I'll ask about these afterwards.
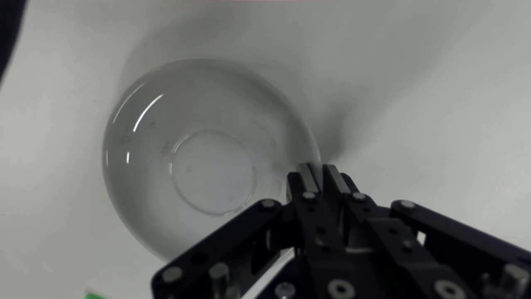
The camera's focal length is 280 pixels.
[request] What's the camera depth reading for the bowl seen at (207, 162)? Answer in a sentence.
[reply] Judging by eye, the bowl seen at (207, 162) is 0.197m from the camera.
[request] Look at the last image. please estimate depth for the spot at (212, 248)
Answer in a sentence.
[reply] Along the camera's viewing axis, the spot at (212, 248) is 0.093m out.
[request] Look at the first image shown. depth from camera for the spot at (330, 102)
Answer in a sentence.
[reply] From where the picture was taken, the spot at (330, 102) is about 0.167m away.
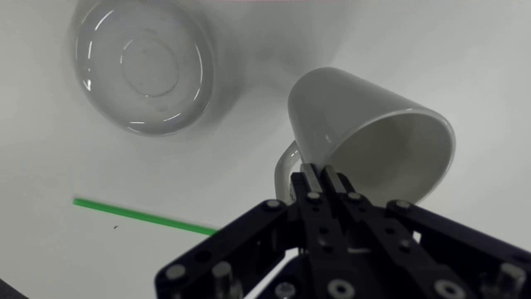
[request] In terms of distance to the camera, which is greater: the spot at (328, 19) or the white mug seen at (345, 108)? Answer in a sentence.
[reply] Comparing the white mug seen at (345, 108) and the spot at (328, 19), the more distant object is the spot at (328, 19).
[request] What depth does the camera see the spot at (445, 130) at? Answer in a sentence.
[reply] In this image, the depth of the spot at (445, 130) is roughly 0.161m.
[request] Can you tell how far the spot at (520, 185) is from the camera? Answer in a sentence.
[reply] The distance between the camera and the spot at (520, 185) comes out to 0.335m.
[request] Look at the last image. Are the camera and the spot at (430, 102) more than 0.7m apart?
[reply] No
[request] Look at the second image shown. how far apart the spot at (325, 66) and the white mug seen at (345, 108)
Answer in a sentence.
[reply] The segment joining the spot at (325, 66) and the white mug seen at (345, 108) has a length of 0.142m.
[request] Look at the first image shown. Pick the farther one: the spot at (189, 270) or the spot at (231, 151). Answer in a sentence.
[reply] Between the spot at (189, 270) and the spot at (231, 151), the more distant from the lens is the spot at (231, 151).
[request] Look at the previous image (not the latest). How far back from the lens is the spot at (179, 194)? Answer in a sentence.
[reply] The distance between the camera and the spot at (179, 194) comes out to 0.209m.
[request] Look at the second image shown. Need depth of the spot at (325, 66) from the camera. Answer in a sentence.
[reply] The estimated depth of the spot at (325, 66) from the camera is 0.293m.
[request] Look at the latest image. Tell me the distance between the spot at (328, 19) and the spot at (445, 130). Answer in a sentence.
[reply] The distance from the spot at (328, 19) to the spot at (445, 130) is 0.168m.
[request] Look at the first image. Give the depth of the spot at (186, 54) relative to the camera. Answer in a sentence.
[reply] The camera is separated from the spot at (186, 54) by 0.181m.
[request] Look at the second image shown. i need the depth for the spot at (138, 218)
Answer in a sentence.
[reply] The depth at the spot at (138, 218) is 0.375m.
